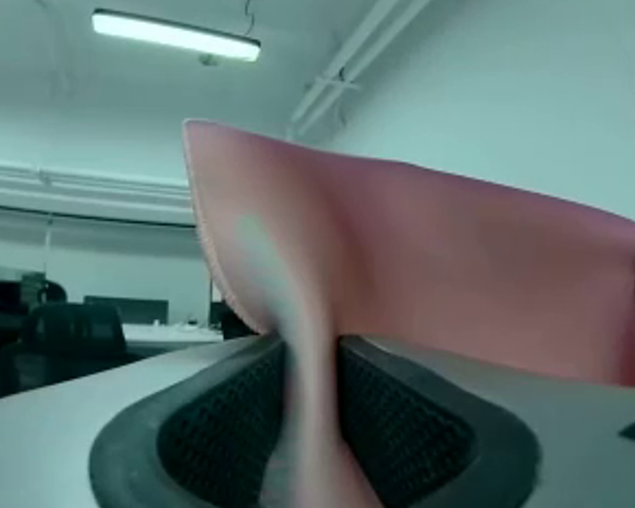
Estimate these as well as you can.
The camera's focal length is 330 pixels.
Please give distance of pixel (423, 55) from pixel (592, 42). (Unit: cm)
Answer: about 123.1 centimetres
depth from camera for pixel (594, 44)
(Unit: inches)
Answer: about 38.0 inches
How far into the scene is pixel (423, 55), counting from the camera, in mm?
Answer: about 1989 millimetres
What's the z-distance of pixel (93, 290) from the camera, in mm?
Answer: about 3026 millimetres
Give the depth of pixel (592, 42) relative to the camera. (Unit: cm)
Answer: about 96.9 centimetres
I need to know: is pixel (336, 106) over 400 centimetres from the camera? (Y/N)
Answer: N
